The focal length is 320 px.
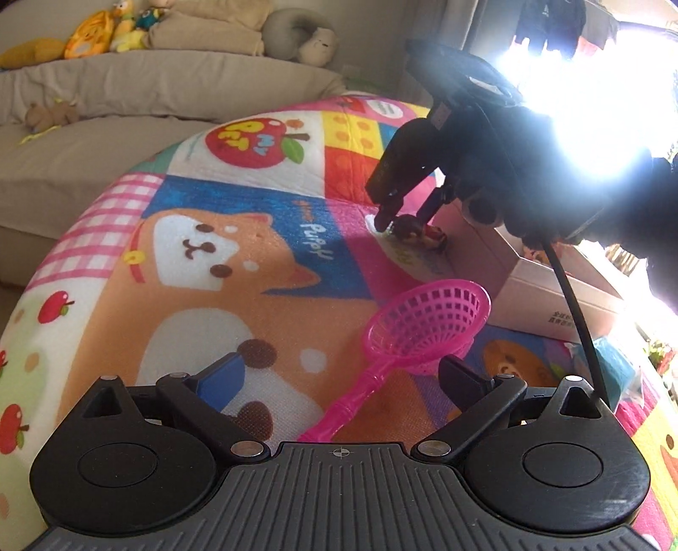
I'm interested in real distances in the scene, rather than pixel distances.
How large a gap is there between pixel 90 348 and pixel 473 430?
0.579 feet

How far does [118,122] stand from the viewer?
78.0 cm

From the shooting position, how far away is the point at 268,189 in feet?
1.171

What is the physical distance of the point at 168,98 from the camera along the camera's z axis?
2.859 ft

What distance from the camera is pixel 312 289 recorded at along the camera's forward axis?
0.230m

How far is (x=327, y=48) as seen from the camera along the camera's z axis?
3.222ft

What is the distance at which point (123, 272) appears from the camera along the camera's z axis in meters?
0.179

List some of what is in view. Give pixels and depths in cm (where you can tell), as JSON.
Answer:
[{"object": "play mat", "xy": [212, 237], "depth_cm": 24.7}, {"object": "small dark-haired figurine", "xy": [418, 231], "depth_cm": 32.8}, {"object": "black cable", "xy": [572, 305]}]

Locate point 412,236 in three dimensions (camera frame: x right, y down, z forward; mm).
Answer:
(78, -47, 335)

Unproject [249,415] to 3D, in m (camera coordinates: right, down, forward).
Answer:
(-0.042, 0.063, 0.134)

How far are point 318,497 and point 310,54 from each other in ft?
4.184

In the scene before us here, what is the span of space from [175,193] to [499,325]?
13.32 inches

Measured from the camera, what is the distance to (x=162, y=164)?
0.315 m

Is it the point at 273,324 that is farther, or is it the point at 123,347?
the point at 273,324

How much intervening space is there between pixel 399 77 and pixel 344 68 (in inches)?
10.94

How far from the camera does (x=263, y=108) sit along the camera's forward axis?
968 mm

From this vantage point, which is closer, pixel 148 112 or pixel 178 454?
pixel 178 454

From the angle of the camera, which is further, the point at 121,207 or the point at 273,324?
the point at 121,207
